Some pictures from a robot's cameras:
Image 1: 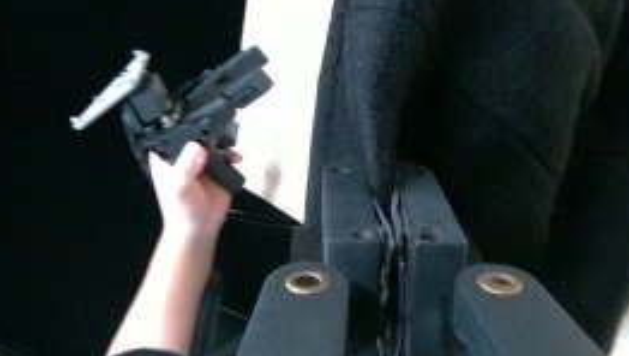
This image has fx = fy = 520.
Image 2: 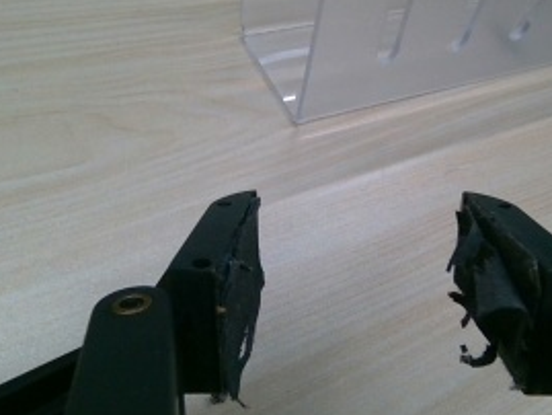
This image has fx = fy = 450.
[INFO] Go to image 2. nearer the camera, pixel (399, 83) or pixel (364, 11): Pixel (364, 11)
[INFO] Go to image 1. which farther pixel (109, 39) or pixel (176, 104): Pixel (109, 39)
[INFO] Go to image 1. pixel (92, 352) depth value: 1.38 m
